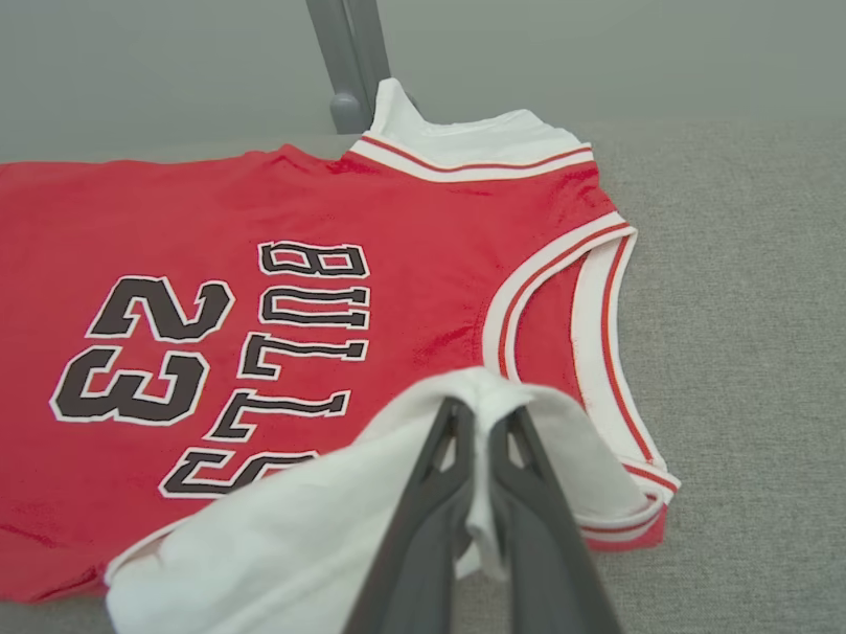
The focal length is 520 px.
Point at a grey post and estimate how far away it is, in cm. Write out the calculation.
Location: (347, 49)
Opposite edges: (324, 61), (384, 47)
Size in pixels = sqrt((384 - 324)^2 + (61 - 47)^2) = 62 px
True size ≈ 7.4 cm
Depth = focal length * true size / size in pixels = 520 * 7.4 / 62 = 62.1 cm
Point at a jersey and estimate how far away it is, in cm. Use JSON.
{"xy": [3, 238], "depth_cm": 32.2}
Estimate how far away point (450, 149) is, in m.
0.335
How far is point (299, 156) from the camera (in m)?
0.332
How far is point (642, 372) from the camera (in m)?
0.245
